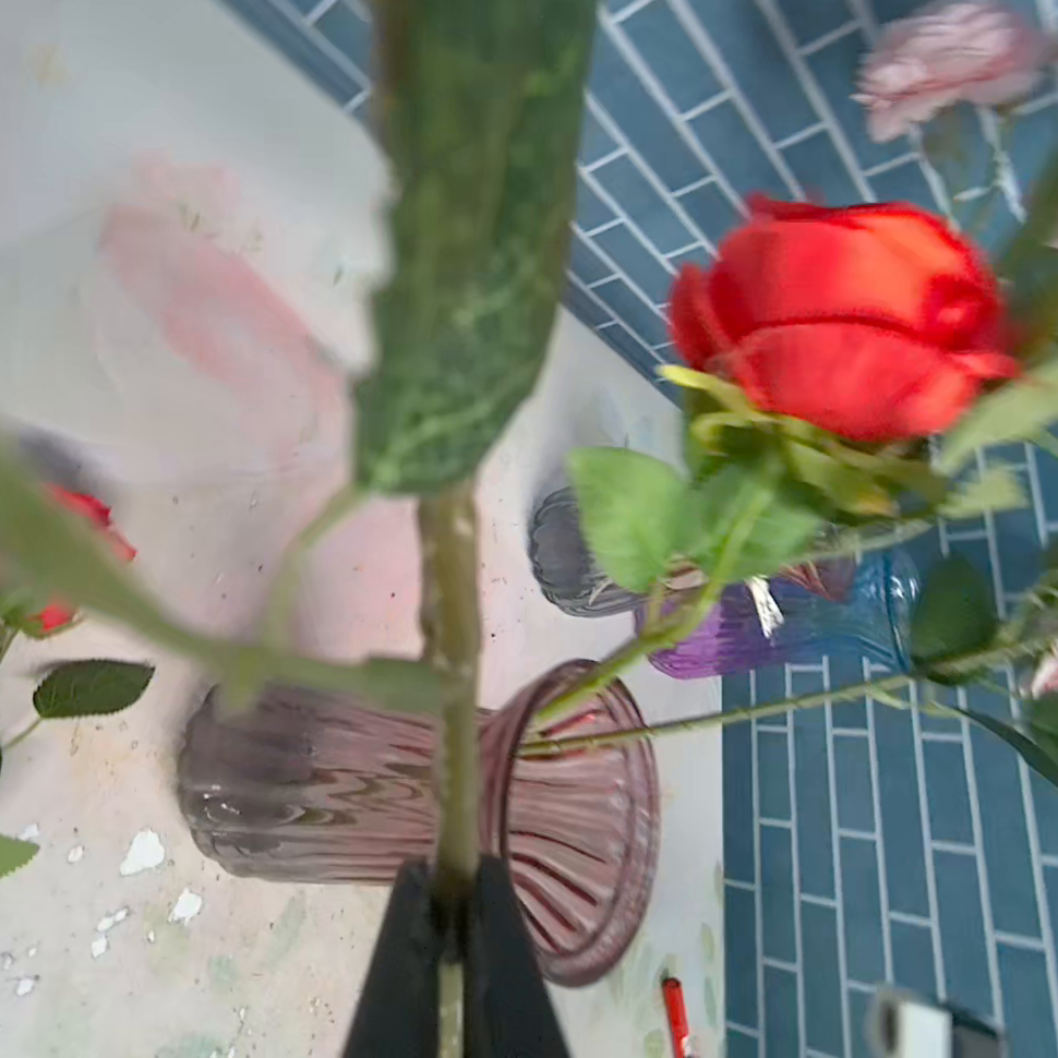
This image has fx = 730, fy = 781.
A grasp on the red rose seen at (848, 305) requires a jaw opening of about 0.053 metres.
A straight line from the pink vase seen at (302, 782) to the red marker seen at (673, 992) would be 0.522 metres long.
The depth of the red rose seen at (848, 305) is 0.172 metres.
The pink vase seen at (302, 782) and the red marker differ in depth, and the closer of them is the pink vase.
